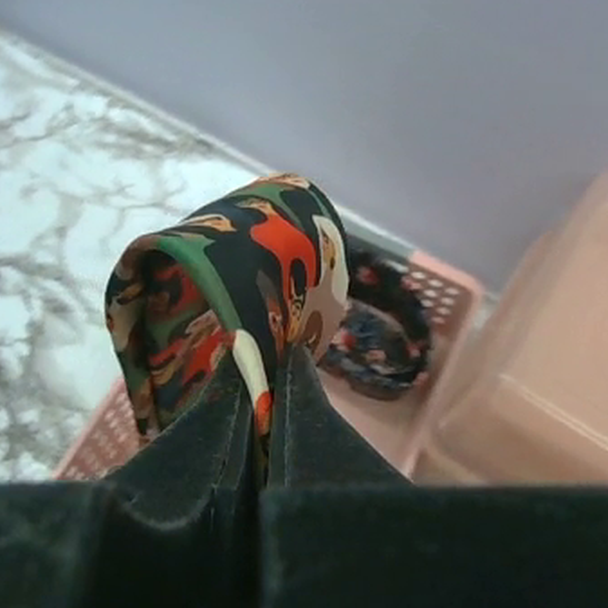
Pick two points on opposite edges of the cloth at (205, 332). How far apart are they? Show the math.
Physical span ~ 5.8 cm
Endpoints: (120, 357), (347, 291)
Apparent span = sqrt((347 - 120)**2 + (357 - 291)**2) = 236 px
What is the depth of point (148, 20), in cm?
64.3
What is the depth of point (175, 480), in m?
0.080
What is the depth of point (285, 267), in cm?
15.1
